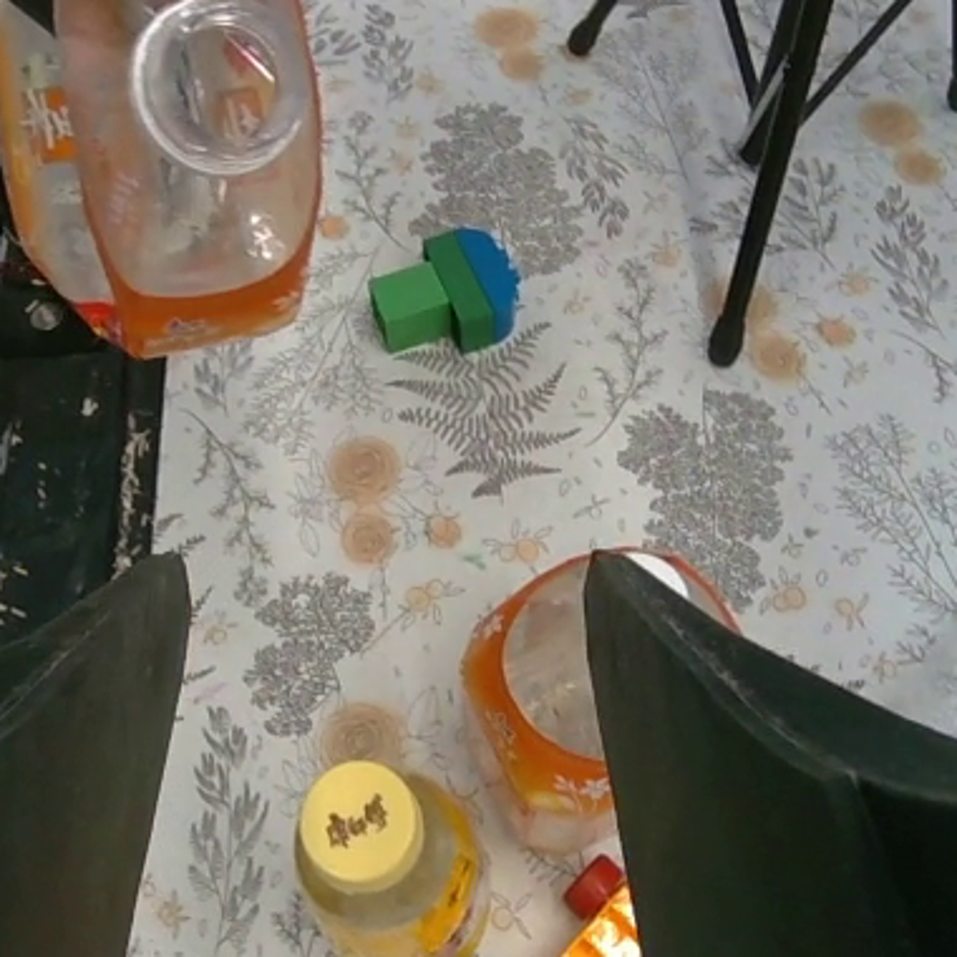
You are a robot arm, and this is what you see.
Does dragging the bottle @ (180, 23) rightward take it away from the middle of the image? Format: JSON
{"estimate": "no"}

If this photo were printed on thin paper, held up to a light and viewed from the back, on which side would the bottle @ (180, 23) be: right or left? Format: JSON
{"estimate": "right"}

